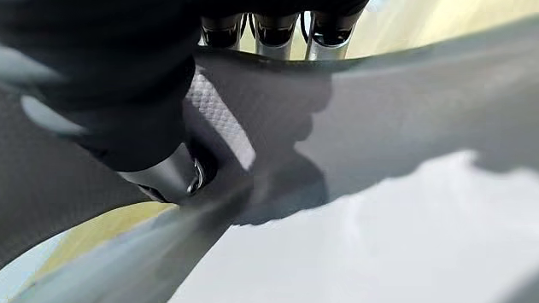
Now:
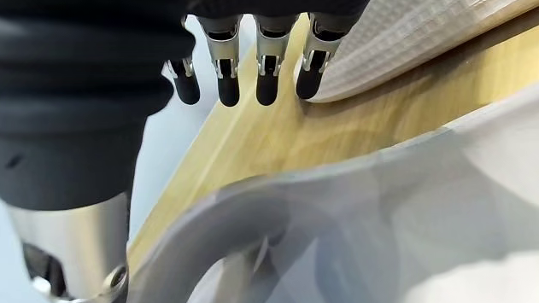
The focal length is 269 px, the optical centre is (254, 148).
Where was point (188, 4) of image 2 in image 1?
on the gripper
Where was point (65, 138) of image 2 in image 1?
on the gripper
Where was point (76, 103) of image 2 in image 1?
on the gripper
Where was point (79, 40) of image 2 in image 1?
on the gripper
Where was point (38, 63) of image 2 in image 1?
on the gripper
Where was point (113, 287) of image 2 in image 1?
on the gripper
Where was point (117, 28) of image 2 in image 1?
on the gripper
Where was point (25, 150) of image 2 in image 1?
on the gripper
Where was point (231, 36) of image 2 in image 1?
on the gripper
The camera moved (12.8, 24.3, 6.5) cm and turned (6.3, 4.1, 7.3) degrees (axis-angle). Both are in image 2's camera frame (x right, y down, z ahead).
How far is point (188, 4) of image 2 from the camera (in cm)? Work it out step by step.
Same point in image 1: it moves with the camera, so can't triangulate
Estimated depth ≈ 5.4 cm
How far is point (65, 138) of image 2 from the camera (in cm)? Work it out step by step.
Same point in image 1: it moves with the camera, so can't triangulate
Estimated depth ≈ 5.0 cm
